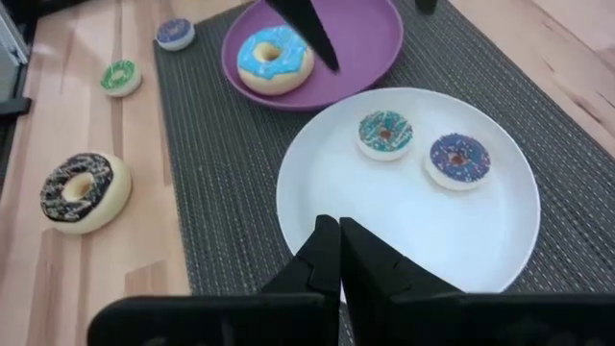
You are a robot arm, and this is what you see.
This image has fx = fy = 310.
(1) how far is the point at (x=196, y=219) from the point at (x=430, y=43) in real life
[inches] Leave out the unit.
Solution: 12.0
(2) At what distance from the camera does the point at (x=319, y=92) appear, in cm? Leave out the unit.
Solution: 32.1
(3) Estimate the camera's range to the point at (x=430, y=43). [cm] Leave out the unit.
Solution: 34.1
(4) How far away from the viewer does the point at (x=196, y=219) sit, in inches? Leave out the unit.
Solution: 11.3
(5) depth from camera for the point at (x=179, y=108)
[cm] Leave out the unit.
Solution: 35.8
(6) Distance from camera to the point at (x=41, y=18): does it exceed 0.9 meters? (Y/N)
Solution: N.
